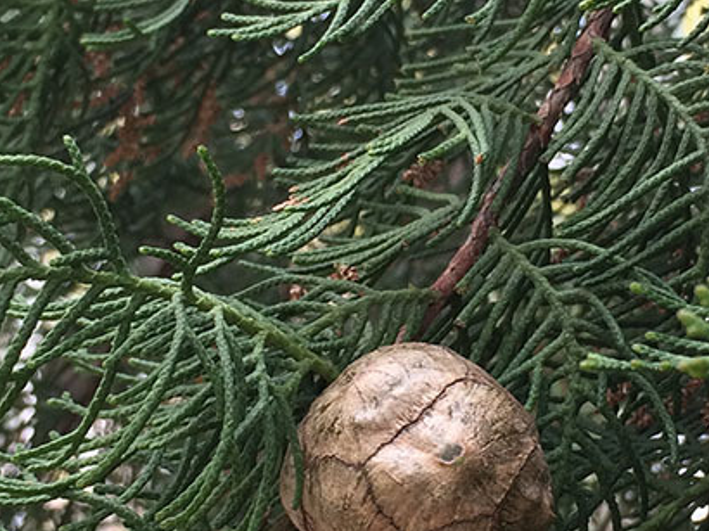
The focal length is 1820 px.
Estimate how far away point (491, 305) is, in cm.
23.1
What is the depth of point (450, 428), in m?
0.198
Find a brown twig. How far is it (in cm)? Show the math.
Pixel: (523, 161)
Edges: (419, 334), (609, 12)
Size in the image = √((609 − 419)² + (334 − 12)²) = 374 px
Physical size ≈ 4.8 cm
Depth = focal length × physical size ÷ size in the image = 1820 × 4.8 ÷ 374 = 23.4 cm
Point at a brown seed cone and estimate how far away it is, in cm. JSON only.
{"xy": [421, 478], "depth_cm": 19.6}
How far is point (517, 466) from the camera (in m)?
0.201
